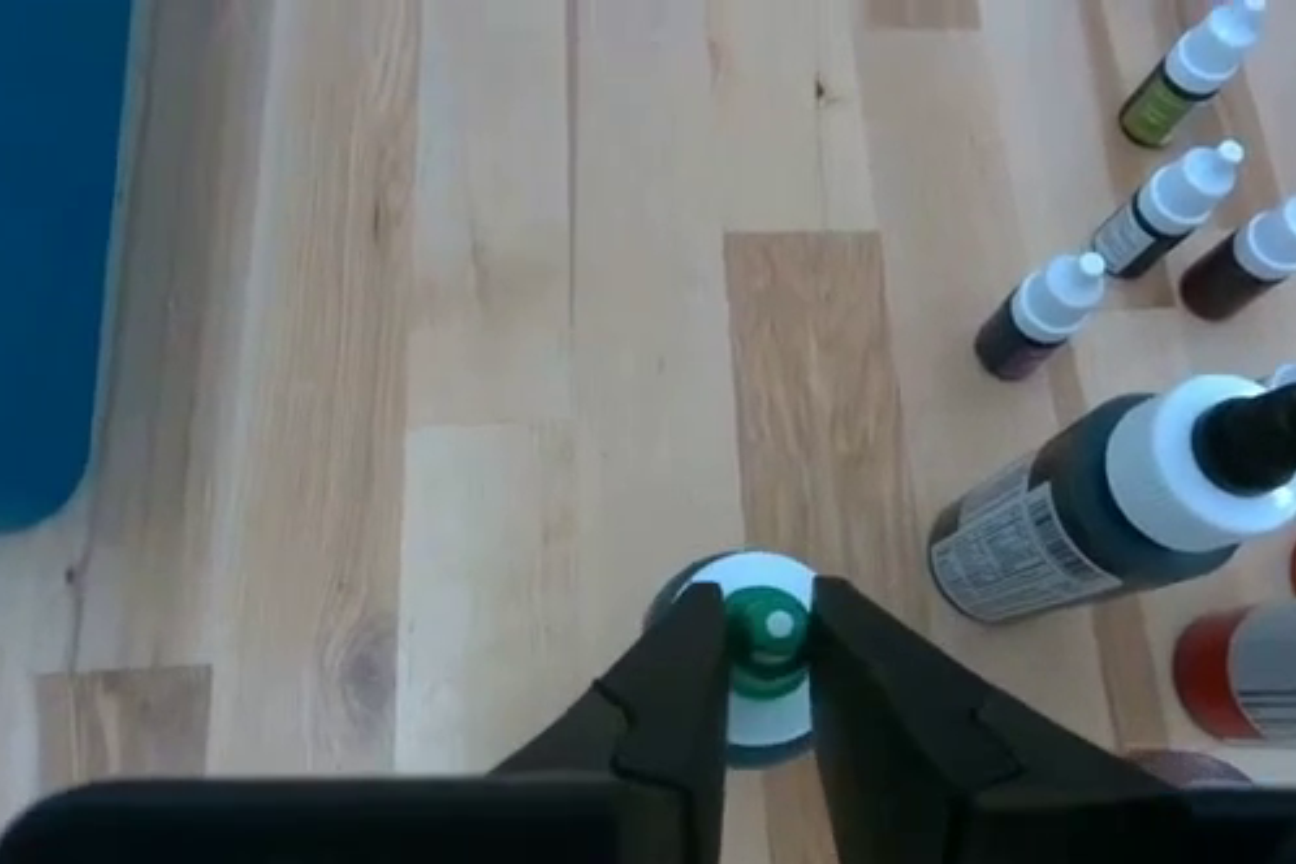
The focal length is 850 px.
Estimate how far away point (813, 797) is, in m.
0.204
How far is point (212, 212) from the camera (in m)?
0.233
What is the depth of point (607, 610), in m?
0.212
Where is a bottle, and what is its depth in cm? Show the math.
Location: (1260, 256)
Edges: (1248, 224), (1284, 278)
Span in the image = sqrt((1284 - 1248)**2 + (278 - 224)**2) = 65 px
Actual span ~ 1.7 cm
Distance = focal length * actual span / span in the image = 850 * 1.7 / 65 = 22.2 cm
